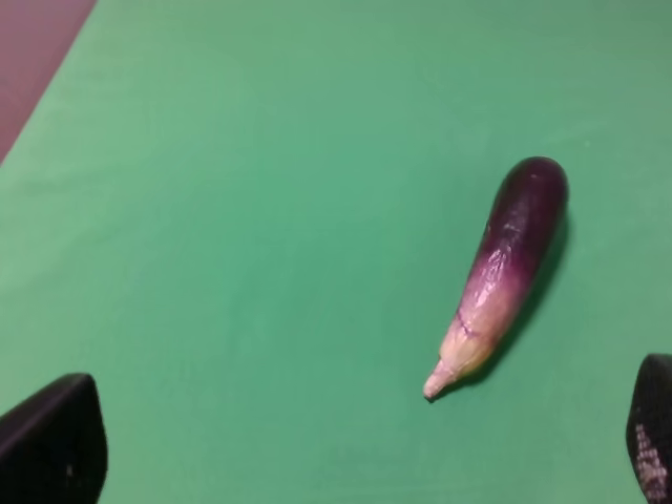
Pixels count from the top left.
Q: Sideways move to line up with the purple eggplant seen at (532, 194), please. [inches]
A: 4.4 in to the right
Q: How far ahead, along the approach direction, is the purple eggplant from the gripper fingers, in inches?
A: roughly 10.1 in
